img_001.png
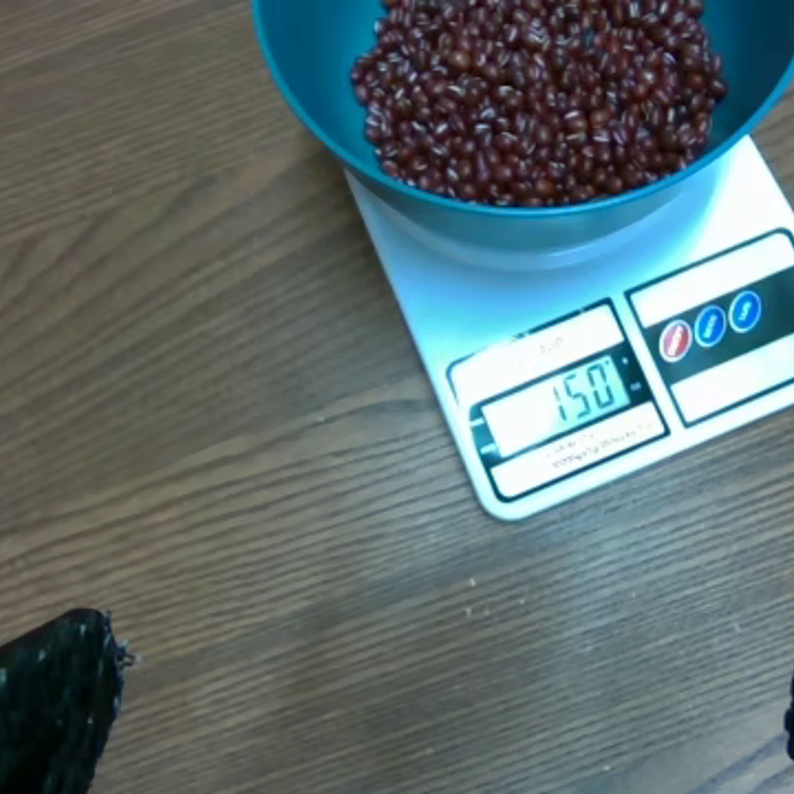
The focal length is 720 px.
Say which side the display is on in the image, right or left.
right
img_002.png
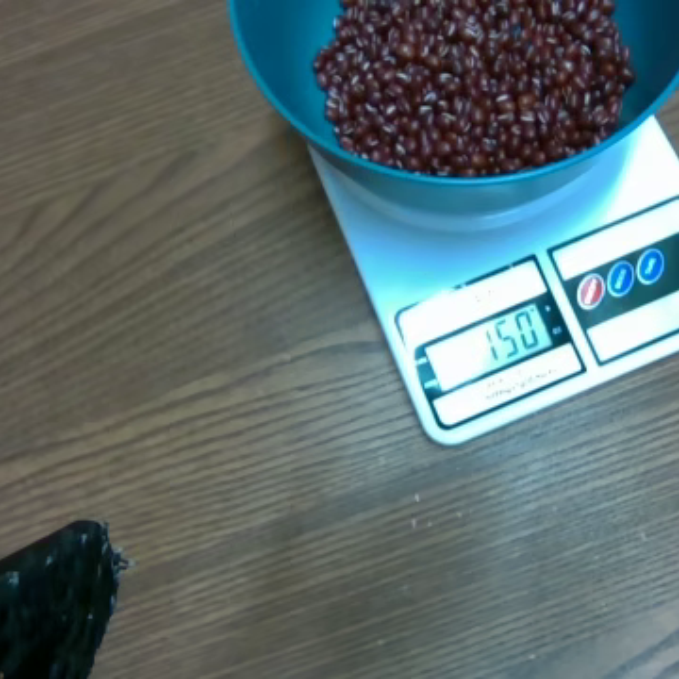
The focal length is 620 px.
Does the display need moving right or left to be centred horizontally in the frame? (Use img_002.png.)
left
